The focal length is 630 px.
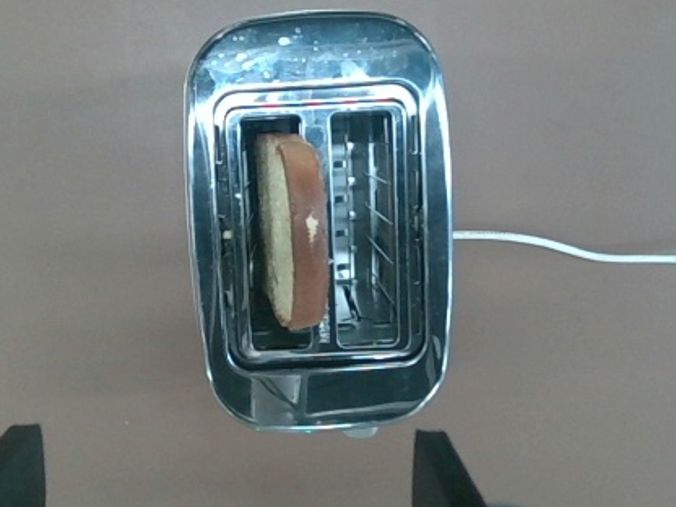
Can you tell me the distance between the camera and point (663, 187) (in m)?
0.570

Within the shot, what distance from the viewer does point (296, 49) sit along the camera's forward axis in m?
0.347

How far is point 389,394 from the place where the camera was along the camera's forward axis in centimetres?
38.8

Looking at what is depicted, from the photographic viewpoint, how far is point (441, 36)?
52.8 cm

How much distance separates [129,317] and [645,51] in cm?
50.1

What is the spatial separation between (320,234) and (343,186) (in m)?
0.123

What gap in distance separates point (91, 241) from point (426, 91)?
0.329m

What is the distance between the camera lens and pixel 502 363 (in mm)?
587

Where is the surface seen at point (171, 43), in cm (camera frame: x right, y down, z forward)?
(-14.0, -17.7, 50.9)

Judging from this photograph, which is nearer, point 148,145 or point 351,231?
point 351,231

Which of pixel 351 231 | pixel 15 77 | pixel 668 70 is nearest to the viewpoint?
pixel 351 231

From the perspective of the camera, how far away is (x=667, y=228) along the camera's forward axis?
0.577 m

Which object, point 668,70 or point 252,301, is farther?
point 668,70

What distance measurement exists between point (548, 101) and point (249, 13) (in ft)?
0.868

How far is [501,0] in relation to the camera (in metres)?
0.528

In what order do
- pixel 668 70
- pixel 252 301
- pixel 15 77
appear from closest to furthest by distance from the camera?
pixel 252 301 → pixel 15 77 → pixel 668 70

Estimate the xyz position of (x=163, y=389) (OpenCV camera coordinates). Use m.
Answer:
(-0.158, 0.123, 0.564)

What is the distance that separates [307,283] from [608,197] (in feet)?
1.172

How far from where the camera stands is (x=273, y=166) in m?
0.332

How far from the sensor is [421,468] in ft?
0.485

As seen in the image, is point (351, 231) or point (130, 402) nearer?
point (351, 231)

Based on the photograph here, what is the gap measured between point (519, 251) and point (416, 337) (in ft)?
0.715

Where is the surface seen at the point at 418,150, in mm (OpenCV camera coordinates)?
(46, -60, 365)
